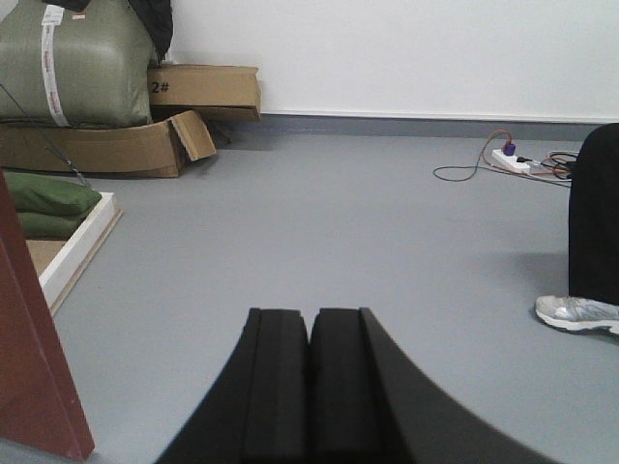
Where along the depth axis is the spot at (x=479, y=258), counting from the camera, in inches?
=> 65.8 inches
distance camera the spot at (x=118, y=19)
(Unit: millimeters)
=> 1973 millimeters
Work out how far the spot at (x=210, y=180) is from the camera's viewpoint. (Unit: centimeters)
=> 212.5 centimeters
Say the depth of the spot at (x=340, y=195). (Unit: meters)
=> 2.031 meters
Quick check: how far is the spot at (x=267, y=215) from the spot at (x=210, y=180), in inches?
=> 15.6 inches
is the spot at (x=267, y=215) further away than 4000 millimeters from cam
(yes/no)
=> no
